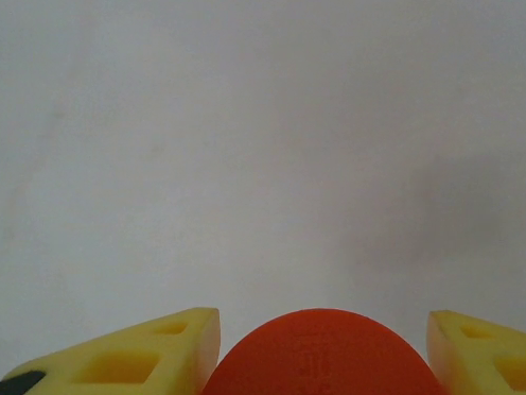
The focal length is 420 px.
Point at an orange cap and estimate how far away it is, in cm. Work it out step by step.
Position in the image: (317, 372)
Edges: (213, 372), (431, 372)
Size in pixels = 431 - 213 = 218 px
Actual size ≈ 4.1 cm
Depth = focal length * actual size / size in pixels = 420 * 4.1 / 218 = 7.9 cm
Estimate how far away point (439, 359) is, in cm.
8.5
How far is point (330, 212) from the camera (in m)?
0.153
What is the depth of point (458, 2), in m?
0.141
